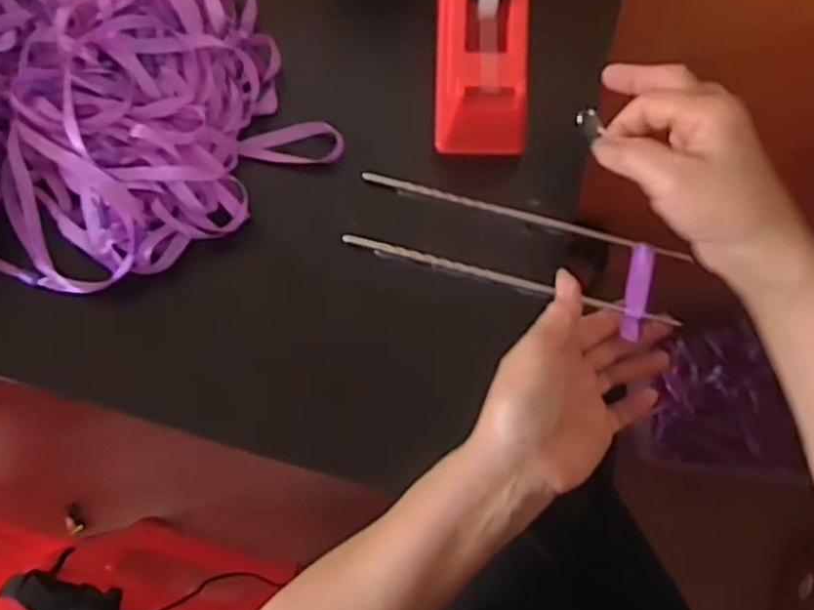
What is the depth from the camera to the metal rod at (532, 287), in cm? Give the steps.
Opposite edges: (341, 239), (682, 324)
Actual span across the view ≈ 23.2 cm
Span in pixels = √((682 − 341)² + (324 − 239)²) = 351 px
Focal length ≈ 710 px
Distance = focal length × actual span / span in pixels = 710 × 23.2 / 351 = 46.9 cm
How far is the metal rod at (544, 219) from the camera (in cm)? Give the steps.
Opposite edges: (360, 175), (694, 259)
Actual span across the view ≈ 22.9 cm
Span in pixels = √((694 − 360)² + (259 − 175)²) = 344 px
Distance = focal length × actual span / span in pixels = 710 × 22.9 / 344 = 47.3 cm
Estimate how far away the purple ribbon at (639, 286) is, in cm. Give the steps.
Opposite edges: (646, 244), (629, 341)
Actual span across the view ≈ 6.4 cm
Span in pixels = √((646 − 629)² + (341 − 244)²) = 98 px
Distance = focal length × actual span / span in pixels = 710 × 6.4 / 98 = 46.4 cm
